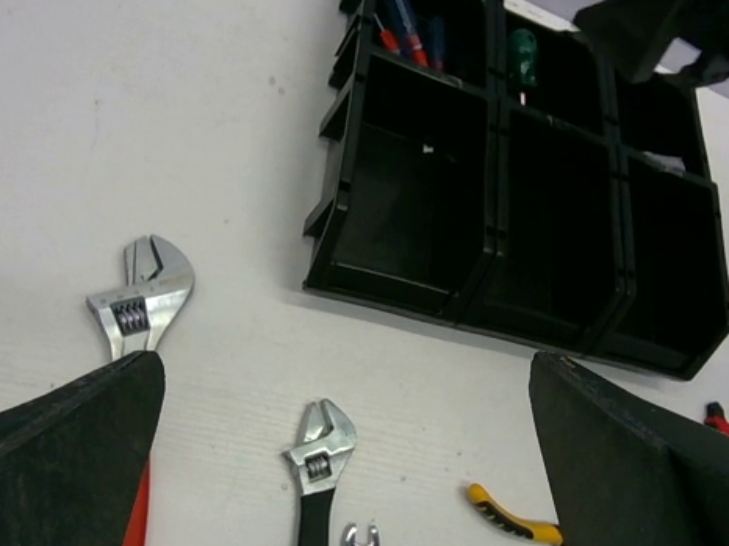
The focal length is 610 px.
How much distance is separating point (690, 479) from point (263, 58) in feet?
1.623

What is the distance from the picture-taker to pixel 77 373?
0.364 metres

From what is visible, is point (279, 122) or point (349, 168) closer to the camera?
point (349, 168)

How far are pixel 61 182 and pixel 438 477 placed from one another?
328 mm

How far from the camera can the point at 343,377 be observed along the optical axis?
432 millimetres

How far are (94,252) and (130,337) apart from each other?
6.4 centimetres

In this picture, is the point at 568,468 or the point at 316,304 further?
the point at 316,304

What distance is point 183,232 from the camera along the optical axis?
1.394 ft

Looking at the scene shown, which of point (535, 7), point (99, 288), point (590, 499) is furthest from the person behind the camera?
point (535, 7)

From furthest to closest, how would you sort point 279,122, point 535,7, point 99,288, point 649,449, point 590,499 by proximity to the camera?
1. point 535,7
2. point 279,122
3. point 99,288
4. point 590,499
5. point 649,449

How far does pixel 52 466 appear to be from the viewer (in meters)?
0.097

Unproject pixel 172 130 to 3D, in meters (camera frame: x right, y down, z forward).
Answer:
(-0.140, -0.104, 0.450)

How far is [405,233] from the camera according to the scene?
1.623 feet

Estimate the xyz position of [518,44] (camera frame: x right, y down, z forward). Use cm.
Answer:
(14.9, -22.1, 59.7)

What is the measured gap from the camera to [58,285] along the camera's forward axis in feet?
1.242

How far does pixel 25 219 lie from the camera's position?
0.386 metres

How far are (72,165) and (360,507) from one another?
300mm

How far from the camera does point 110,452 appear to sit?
0.118 metres

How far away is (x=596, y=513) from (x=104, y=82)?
44.6cm

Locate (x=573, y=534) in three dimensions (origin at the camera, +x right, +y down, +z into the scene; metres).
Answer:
(0.041, 0.051, 0.117)

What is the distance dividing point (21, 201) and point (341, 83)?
0.848 feet

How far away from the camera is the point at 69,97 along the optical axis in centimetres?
42.9

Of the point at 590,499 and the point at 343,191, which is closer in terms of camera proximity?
the point at 590,499
